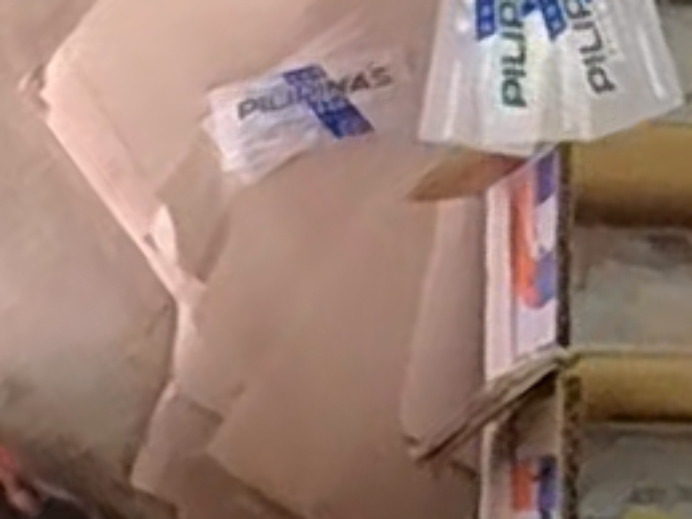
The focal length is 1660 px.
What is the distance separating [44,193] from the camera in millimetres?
581

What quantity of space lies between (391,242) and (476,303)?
0.114 ft

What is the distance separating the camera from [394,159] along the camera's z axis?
0.546 meters

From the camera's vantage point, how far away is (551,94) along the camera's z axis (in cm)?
41.8

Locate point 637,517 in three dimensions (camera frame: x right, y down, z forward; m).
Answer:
(0.085, 0.075, 0.490)

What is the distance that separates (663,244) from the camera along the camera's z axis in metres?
0.524

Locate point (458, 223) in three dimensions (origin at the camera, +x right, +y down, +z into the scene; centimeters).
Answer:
(3.6, -1.2, 53.6)

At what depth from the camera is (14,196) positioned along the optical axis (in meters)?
0.581

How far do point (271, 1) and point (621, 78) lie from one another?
0.181 m

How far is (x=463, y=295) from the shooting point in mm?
533

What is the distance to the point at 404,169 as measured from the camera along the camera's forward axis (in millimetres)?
546

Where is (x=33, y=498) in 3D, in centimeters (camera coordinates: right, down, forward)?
(-9.3, 7.1, 50.2)

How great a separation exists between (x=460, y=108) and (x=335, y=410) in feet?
0.483

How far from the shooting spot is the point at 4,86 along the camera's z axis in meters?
0.584

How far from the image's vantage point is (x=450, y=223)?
538 millimetres

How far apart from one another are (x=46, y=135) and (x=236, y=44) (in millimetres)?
75
